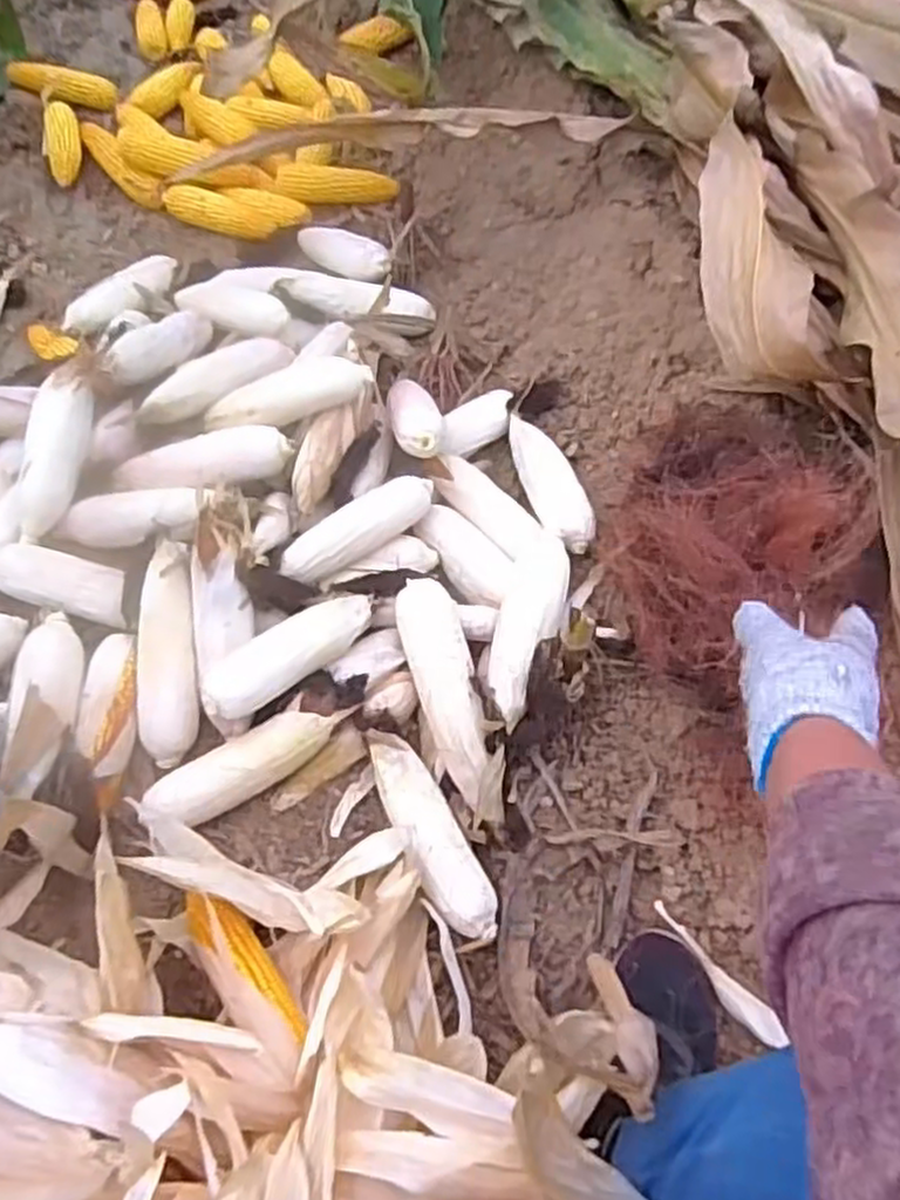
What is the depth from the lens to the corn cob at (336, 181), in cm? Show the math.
Edges: (273, 181), (399, 191)
Real size across the view ~ 19.8 cm
Apparent size = sqrt((399 - 273)**2 + (191 - 181)**2) = 126 px
Focal length ~ 830 px
Depth = focal length * real size / apparent size = 830 * 19.8 / 126 = 130.4 cm
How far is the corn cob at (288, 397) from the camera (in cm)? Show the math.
Edges: (205, 428), (368, 366)
Real size across the view ~ 19.9 cm
Apparent size = sqrt((368 - 205)**2 + (428 - 366)**2) = 174 px
Depth = focal length * real size / apparent size = 830 * 19.9 / 174 = 94.9 cm
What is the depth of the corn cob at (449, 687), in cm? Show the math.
Edges: (417, 578), (491, 824)
Real size across the view ~ 25.1 cm
Apparent size = sqrt((491 - 417)**2 + (824 - 578)**2) = 257 px
Depth = focal length * real size / apparent size = 830 * 25.1 / 257 = 81.1 cm
